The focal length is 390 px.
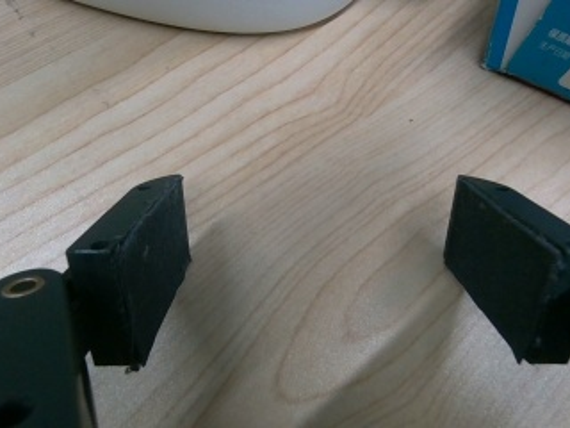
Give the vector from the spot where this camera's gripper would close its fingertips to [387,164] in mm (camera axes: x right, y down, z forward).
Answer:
(19, -17, 5)

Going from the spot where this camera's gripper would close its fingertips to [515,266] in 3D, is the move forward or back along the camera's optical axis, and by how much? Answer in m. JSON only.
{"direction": "back", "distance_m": 0.041}

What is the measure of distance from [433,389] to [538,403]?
24mm

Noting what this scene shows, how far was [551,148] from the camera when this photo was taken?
11.9 centimetres

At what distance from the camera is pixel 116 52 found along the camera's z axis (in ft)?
0.442

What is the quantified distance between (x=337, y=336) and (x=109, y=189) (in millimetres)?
76

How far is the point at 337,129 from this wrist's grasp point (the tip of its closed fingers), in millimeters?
31

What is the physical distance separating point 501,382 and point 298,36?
12.3cm

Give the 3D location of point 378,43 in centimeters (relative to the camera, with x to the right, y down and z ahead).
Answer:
(3.3, -6.1, 13.7)

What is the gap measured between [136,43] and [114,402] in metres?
0.114

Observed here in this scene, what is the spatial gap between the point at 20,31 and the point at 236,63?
0.079 metres

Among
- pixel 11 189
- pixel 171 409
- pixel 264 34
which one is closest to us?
pixel 171 409

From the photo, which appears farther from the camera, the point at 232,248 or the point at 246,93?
the point at 246,93

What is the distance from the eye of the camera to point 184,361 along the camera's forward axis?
0.309 ft

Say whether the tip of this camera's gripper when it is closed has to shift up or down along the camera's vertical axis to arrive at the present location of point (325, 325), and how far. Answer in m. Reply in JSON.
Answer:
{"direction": "down", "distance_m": 0.026}

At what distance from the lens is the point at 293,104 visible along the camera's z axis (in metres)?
0.126

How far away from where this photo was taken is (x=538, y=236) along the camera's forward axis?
0.066 metres

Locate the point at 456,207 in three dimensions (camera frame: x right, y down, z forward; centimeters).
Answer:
(4.0, -0.1, 9.0)

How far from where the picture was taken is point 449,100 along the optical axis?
0.127m

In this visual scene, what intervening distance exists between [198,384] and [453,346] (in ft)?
0.206

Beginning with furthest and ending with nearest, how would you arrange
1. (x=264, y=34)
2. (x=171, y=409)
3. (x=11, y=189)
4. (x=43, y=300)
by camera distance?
(x=264, y=34), (x=11, y=189), (x=171, y=409), (x=43, y=300)

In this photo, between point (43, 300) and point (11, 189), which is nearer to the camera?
point (43, 300)

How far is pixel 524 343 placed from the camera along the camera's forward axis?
0.068 meters

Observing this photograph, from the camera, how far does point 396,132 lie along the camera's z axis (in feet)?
0.399

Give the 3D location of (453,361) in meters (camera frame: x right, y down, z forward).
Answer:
(0.041, 0.036, 0.093)

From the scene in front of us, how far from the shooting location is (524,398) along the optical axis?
8.9 centimetres

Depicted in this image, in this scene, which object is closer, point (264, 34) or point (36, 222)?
point (36, 222)
